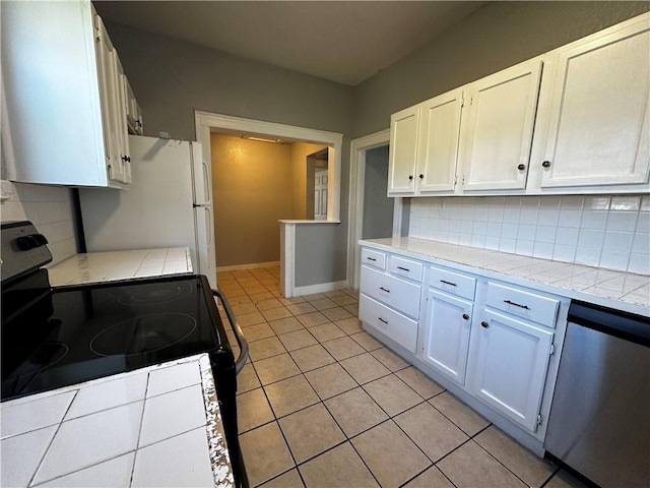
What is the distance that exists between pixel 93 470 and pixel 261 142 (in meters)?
4.91

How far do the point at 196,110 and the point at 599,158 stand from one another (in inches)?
121

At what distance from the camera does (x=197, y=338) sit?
2.60ft

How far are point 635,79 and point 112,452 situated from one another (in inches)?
85.0

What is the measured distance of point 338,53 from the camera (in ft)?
8.79

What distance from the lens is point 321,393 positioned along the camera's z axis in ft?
5.78

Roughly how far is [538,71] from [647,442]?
1.76 m

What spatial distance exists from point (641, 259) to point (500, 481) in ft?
4.31

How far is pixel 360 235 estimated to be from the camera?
366cm

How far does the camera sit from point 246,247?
16.0 ft

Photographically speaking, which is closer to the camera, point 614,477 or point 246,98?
point 614,477

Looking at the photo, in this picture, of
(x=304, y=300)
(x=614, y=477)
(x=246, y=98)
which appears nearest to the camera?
(x=614, y=477)

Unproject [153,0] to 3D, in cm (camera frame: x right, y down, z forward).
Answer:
(-128, -181, 199)

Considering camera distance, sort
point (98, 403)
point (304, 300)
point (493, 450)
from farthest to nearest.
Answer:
point (304, 300)
point (493, 450)
point (98, 403)

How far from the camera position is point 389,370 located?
2.02 m

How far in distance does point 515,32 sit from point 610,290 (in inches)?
71.6

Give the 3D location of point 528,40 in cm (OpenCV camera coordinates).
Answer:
(137, -137, 179)

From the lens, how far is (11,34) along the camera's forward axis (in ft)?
3.59

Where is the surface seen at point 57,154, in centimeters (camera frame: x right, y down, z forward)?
(-123, -41, 123)

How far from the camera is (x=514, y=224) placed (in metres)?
1.87

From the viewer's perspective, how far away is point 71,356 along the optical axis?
69 cm

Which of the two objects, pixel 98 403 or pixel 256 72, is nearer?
pixel 98 403

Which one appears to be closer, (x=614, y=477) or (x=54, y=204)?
(x=614, y=477)
